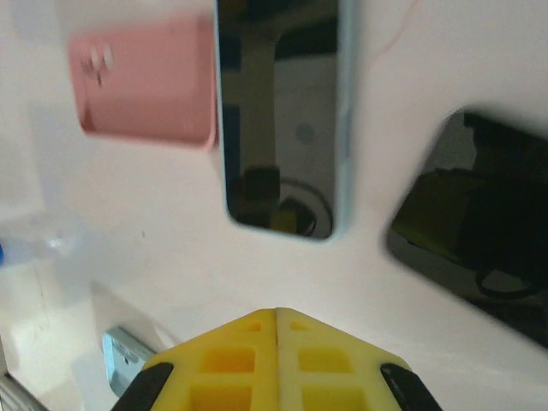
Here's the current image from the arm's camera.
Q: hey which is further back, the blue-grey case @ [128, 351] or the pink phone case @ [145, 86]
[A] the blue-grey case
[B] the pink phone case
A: [A]
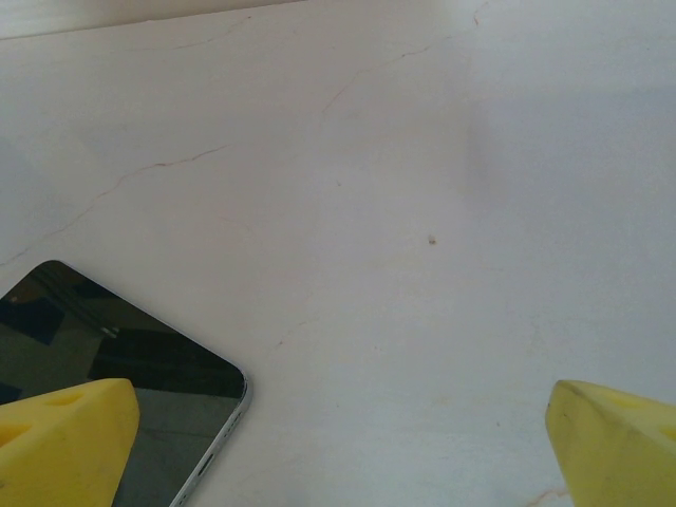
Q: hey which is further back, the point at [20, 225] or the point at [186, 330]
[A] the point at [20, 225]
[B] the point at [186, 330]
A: [A]
